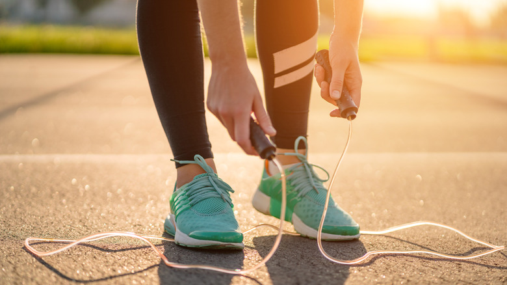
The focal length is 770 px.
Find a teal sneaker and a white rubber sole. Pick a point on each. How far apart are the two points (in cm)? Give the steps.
Teal sneaker: at (304, 202), depth ~ 147.9 cm
White rubber sole: at (297, 222), depth ~ 147.7 cm
Offset in the image plane ~ 4.2 cm
Depth offset = 147.9 - 147.7 = 0.2 cm
Total distance = sqrt(offset in the image plane**2 + depth offset**2) = sqrt(4.2**2 + 0.2**2) = 4.2 cm
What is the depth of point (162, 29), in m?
1.390
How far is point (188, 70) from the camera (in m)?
1.405
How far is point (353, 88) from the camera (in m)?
1.389
